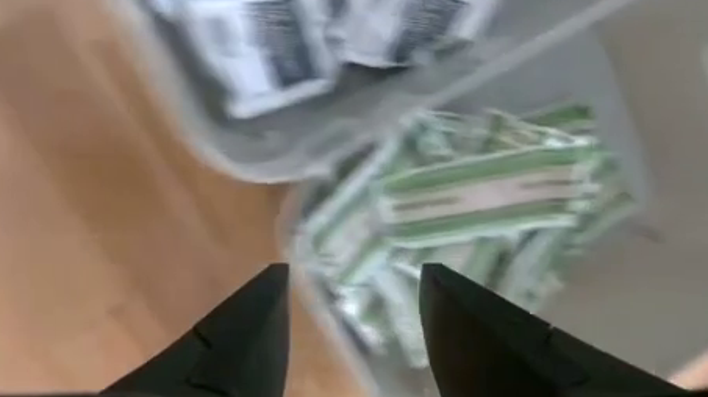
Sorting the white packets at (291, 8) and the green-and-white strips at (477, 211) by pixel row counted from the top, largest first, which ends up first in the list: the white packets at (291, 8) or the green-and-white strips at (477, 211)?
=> the green-and-white strips
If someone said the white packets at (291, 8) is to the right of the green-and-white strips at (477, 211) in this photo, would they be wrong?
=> yes
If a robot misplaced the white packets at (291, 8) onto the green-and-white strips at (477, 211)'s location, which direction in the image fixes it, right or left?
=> left
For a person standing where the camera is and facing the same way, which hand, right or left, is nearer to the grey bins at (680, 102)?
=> right
